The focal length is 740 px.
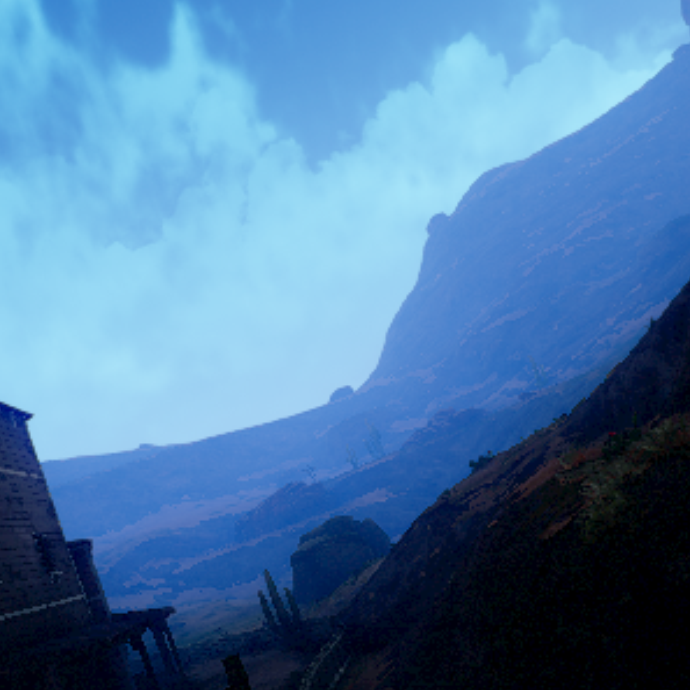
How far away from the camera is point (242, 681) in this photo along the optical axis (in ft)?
25.1

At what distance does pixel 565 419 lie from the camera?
94.9ft

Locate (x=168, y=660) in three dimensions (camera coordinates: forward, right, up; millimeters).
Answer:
(28342, -7276, -13087)

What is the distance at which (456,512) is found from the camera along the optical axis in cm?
2801

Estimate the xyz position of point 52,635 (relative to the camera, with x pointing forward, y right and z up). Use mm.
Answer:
(17767, -7665, -7590)

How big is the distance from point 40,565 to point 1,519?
6.72 ft

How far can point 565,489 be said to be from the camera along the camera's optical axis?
989cm

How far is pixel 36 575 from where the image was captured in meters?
18.9

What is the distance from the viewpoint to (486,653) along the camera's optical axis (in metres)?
8.86

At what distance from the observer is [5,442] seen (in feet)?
68.2

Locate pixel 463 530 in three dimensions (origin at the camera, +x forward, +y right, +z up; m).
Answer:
(26.13, 4.18, -6.72)

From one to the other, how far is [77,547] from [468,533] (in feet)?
47.0

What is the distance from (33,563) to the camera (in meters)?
19.1

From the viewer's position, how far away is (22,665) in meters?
13.7

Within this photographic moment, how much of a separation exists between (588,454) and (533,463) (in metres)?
15.8

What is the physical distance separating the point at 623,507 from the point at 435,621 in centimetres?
917
